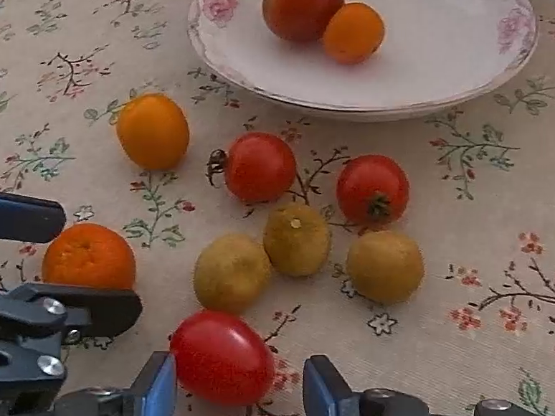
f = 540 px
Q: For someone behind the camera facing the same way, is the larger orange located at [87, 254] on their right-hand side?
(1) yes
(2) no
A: (2)
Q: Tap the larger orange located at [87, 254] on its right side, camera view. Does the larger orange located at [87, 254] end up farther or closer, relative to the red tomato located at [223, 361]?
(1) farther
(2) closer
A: (1)
